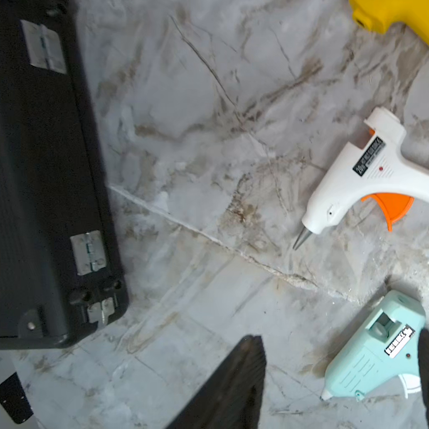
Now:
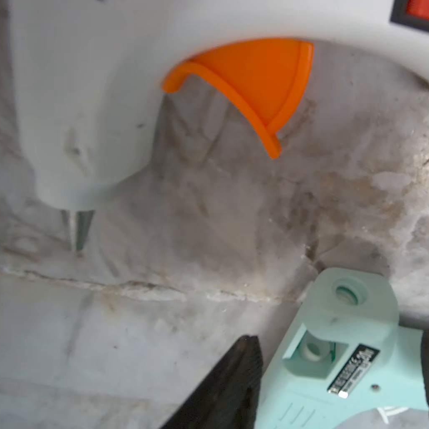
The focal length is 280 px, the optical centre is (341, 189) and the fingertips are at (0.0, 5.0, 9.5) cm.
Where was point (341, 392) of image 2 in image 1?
[390, 354]
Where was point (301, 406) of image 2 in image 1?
[368, 359]
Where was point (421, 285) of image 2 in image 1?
out of view
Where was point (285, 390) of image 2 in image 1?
[363, 345]
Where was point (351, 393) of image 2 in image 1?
[395, 356]
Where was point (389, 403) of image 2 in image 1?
[413, 370]
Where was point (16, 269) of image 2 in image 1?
[246, 255]
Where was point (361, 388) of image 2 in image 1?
[401, 354]
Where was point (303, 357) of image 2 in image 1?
[374, 331]
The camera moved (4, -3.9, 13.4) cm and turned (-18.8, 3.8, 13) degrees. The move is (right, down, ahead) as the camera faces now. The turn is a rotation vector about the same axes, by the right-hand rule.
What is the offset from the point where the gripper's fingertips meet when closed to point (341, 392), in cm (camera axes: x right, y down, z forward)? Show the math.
Same point in image 1: (390, 354)
Lens distortion: small
Corrected for the turn = (390, 354) rotated by (18.8, -3.8, -13) degrees = (388, 236)
Disparity in y = 236 - 392 = -156 px
Pixels from centre = 236 - 189 = 47 px
Depth = (focal length · move down - pixels from centre · move ahead) / disparity = (280 · (-3.9) - 47 · 13.4) / (-156) = (-1092 - 629.8) / (-156) = -1721.8 / (-156) = 11.0 cm
Right of the camera ≈ 0.0 cm
Down from the camera ≈ 7.5 cm
Offset = (right, down, depth) - fingertips = (0.0, 7.5, 11.0) - (0.0, 5.0, 9.5) = (0.0, 2.5, 1.5) cm
Between the fingers? no
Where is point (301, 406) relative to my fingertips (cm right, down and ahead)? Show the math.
Same point in image 1: (368, 359)
Lens distortion: small
Corrected for the turn = (368, 359) rotated by (18.8, -3.8, -13) degrees = (370, 244)
Disparity in y = 244 - 406 = -162 px
Pixels from centre = 244 - 189 = 55 px
Depth = (focal length · move down - pixels from centre · move ahead) / disparity = (280 · (-3.9) - 55 · 13.4) / (-162) = (-1092 - 737) / (-162) = -1829 / (-162) = 11.3 cm
Right of the camera ≈ -1.6 cm
Down from the camera ≈ 8.2 cm
Offset = (right, down, depth) - fingertips = (-1.6, 8.2, 11.3) - (0.0, 5.0, 9.5) = (-1.6, 3.2, 1.8) cm
Between the fingers? no
